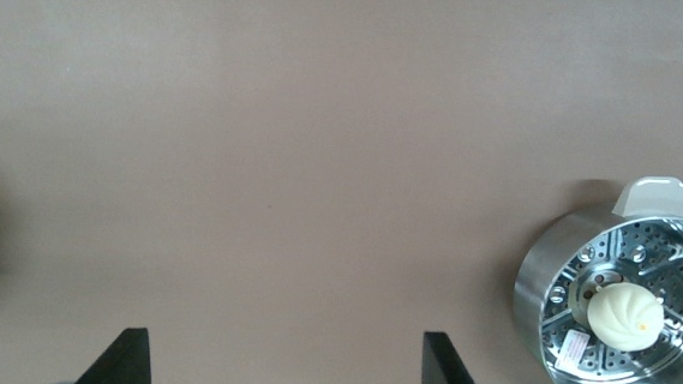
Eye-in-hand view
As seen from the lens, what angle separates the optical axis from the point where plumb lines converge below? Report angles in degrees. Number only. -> 11
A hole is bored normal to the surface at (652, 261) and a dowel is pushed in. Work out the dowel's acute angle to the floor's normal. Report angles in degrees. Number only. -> 3
